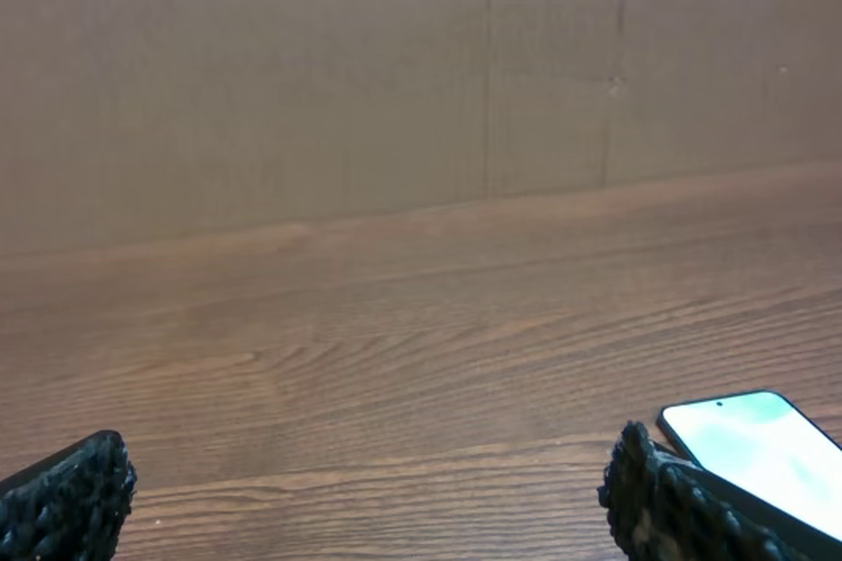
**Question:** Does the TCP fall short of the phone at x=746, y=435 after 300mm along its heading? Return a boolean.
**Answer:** false

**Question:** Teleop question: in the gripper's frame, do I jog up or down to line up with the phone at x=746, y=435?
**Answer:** down

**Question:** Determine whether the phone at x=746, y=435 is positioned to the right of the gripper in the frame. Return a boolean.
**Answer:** true

